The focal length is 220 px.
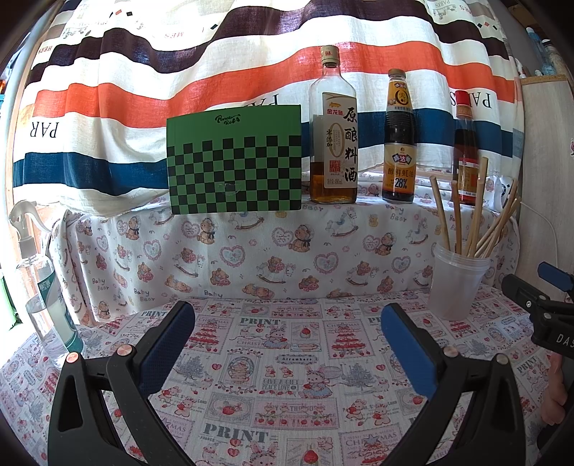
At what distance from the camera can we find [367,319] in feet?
0.921

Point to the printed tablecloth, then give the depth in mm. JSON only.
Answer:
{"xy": [279, 362], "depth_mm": 213}

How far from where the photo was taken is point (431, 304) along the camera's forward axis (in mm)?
277

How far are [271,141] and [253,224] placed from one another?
11.3 cm

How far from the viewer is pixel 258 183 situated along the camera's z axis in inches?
10.29

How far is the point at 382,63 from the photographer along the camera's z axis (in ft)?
0.932

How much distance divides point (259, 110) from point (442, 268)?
0.316 m

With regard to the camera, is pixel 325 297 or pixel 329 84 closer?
pixel 329 84

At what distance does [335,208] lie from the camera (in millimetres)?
298

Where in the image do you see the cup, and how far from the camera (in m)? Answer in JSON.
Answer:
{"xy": [455, 283], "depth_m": 0.231}

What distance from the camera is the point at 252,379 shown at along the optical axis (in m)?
0.189

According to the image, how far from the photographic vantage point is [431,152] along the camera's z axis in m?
0.299

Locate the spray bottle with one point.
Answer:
[39,286]

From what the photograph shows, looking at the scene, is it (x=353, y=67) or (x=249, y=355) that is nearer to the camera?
(x=249, y=355)

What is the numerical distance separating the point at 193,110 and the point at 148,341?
0.350 meters

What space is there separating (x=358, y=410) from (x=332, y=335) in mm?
115

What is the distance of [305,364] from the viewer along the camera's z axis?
21.0 centimetres

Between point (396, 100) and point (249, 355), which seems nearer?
point (249, 355)

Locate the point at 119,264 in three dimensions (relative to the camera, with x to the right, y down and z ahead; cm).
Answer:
(-29.2, 4.3, 30.5)

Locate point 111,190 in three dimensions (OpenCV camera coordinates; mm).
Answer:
(-309, -88, 294)
